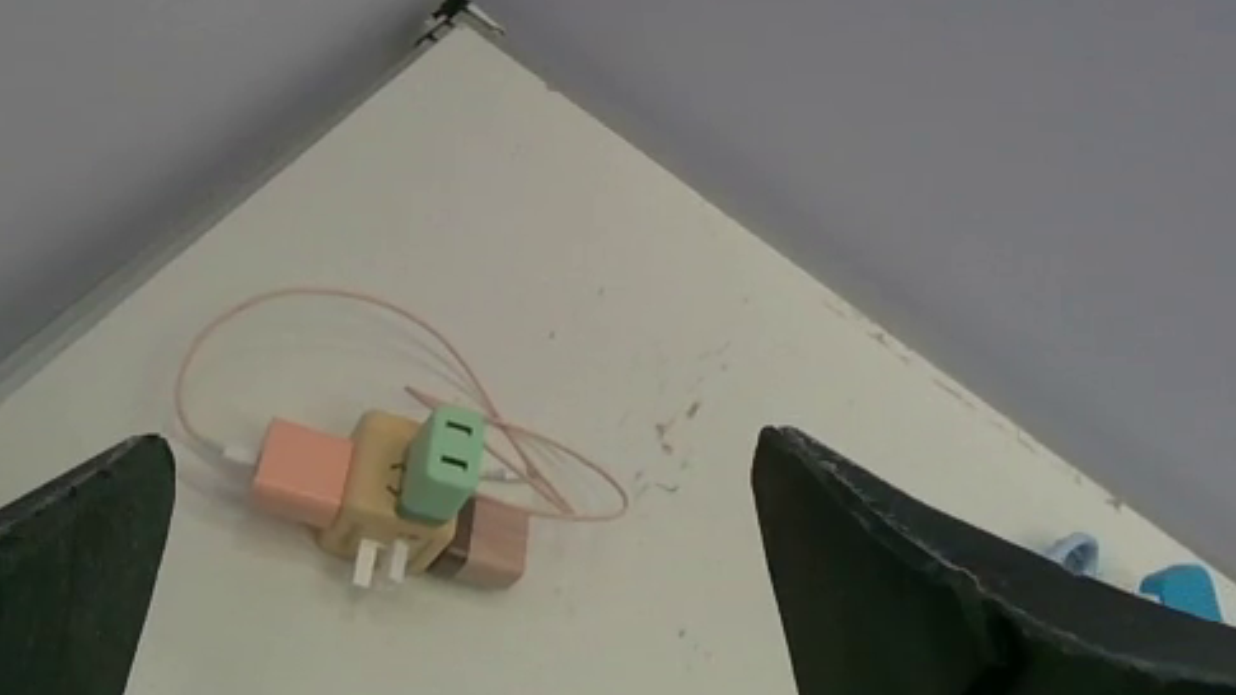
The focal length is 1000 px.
1. To bring the brown plug at <497, 546> to the pink plug at <303, 469>, should the robot move it toward the left or the right side of the image?
left
2. Is the pink plug at <303, 469> too wide for fingers limited to a 3.6 inches opening?
Nope.
3. Considering only width, is the green plug at <446, 456> narrow enough to pass between fingers opened to 2 inches?
Yep.
